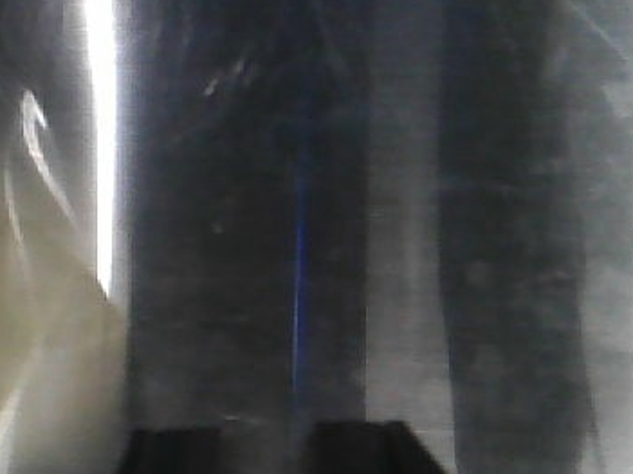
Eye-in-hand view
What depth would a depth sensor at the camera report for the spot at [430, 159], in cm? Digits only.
24.8
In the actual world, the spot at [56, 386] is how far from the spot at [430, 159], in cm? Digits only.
12.3
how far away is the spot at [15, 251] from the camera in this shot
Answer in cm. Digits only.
25.2
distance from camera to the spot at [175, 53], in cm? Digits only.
25.1
